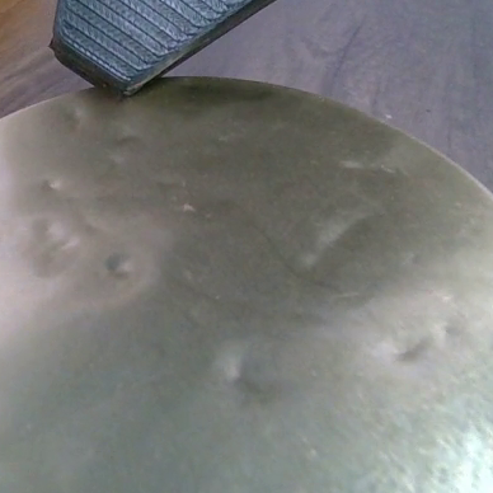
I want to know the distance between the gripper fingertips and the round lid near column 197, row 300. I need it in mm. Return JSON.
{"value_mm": 50}
